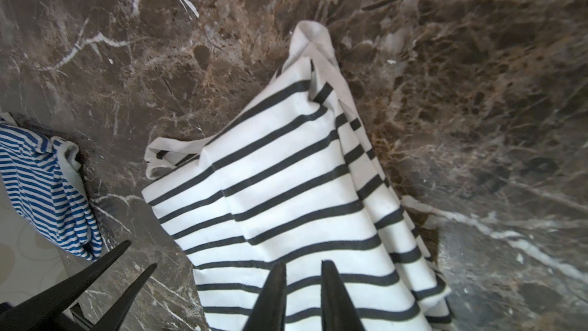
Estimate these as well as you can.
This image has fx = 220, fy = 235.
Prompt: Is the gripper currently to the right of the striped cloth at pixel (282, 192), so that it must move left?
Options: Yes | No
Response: Yes

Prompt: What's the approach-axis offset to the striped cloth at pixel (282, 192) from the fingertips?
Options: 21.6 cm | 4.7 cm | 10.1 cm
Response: 4.7 cm

